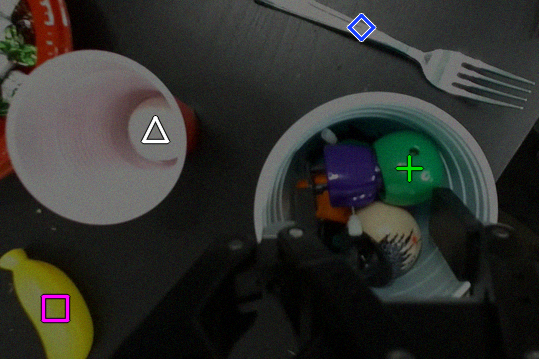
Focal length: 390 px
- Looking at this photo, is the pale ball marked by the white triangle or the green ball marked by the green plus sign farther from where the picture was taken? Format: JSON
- {"answer": "pale ball"}
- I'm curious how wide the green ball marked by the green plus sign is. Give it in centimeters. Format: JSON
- {"answer_cm": 2.5}
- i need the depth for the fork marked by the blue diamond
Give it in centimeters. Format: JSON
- {"answer_cm": 26.2}
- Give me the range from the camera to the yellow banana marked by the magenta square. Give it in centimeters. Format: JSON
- {"answer_cm": 26.2}
